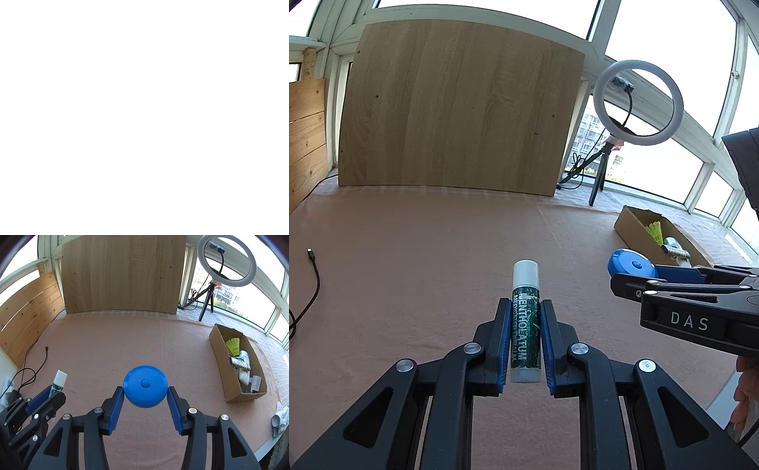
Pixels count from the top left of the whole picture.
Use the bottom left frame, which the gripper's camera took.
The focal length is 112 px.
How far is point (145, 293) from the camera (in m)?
0.394
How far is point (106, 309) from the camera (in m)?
0.448
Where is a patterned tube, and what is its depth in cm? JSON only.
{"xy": [239, 363], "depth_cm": 20.4}
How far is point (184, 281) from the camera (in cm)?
40.5
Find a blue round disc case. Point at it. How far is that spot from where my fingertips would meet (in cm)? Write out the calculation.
Where the fingertips would meet: pixel (145, 390), depth ≈ 12.9 cm
Blue round disc case: pixel (145, 389), depth ≈ 11.3 cm
Forward = object depth - fingertip depth = 11.3 - 12.9 = -1.6 cm
Right of the fingertips ≈ -0.1 cm
Down from the fingertips ≈ -0.7 cm
Total distance = √(forward² + right² + down²) = √((-1.6)² + (-0.1)² + (-0.7)²) = 1.7 cm
